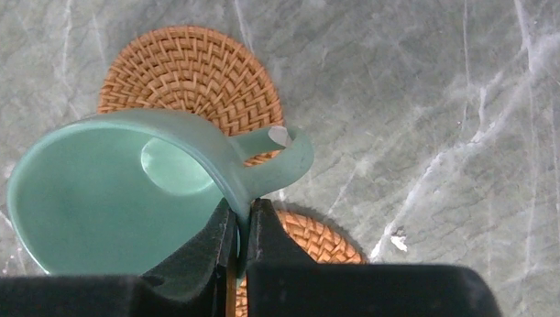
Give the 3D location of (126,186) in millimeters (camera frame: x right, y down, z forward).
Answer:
(-68, 12, 174)

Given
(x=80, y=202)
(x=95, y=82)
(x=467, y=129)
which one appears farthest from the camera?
(x=95, y=82)

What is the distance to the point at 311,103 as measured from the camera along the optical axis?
18.9cm

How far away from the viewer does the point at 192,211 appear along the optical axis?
0.183 m

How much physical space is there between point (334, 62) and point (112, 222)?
121 millimetres

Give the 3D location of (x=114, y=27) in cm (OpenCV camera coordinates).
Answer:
(-8.3, -6.5, 19.5)

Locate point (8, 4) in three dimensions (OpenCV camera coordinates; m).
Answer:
(-0.142, -0.081, 0.200)

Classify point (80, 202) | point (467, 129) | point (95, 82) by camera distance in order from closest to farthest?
1. point (80, 202)
2. point (467, 129)
3. point (95, 82)

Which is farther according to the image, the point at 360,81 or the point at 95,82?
the point at 95,82

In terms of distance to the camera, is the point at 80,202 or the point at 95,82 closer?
the point at 80,202

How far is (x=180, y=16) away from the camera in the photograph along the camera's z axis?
18.8 centimetres

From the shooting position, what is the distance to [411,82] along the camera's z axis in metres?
0.180

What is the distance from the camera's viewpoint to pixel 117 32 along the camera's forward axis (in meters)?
0.195

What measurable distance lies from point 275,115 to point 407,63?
6.4 cm

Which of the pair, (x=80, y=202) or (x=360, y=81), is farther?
(x=360, y=81)

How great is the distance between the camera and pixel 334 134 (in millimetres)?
191

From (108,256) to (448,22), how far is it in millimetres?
175

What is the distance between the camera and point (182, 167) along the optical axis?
0.182m

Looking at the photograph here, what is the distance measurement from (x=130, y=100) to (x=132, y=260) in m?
0.080

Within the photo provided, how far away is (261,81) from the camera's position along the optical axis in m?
0.186

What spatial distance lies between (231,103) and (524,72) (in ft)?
0.426

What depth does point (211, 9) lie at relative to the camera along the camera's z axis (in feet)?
0.609
